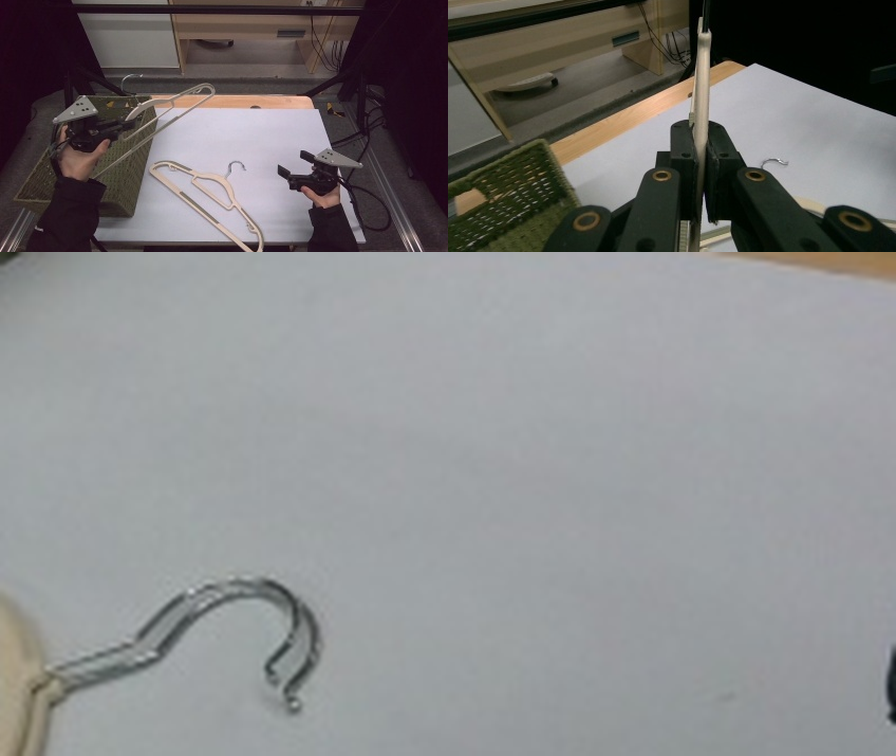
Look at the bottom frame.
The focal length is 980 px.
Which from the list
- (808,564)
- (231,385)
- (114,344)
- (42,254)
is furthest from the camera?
(42,254)

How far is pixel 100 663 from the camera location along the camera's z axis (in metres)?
0.29

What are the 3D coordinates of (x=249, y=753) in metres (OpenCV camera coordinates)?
(-0.054, 0.067, 0.261)

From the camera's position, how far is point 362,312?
0.43 m

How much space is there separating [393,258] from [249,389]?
0.371 ft

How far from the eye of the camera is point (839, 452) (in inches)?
12.91

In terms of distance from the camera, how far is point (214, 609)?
0.989ft

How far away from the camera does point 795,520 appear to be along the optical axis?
307 mm

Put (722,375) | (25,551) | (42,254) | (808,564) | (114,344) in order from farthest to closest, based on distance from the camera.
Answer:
(42,254) → (114,344) → (722,375) → (25,551) → (808,564)

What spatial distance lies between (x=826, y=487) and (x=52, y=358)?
0.32m

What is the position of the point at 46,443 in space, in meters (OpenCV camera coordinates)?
(-0.161, -0.024, 0.378)

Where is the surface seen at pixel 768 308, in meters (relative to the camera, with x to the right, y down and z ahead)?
(0.124, -0.077, 0.394)

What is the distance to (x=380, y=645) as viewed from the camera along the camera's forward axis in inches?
11.24

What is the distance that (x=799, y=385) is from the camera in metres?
0.36

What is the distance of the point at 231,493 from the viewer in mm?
343

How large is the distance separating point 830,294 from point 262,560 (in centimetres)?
24.5

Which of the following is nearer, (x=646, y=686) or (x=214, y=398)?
(x=646, y=686)

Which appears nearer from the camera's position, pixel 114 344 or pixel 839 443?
pixel 839 443

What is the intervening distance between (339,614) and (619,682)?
84 millimetres

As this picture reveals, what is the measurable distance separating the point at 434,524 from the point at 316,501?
44mm

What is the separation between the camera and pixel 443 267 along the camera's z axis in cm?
44.9

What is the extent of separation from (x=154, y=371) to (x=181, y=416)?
40mm

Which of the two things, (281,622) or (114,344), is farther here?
(114,344)
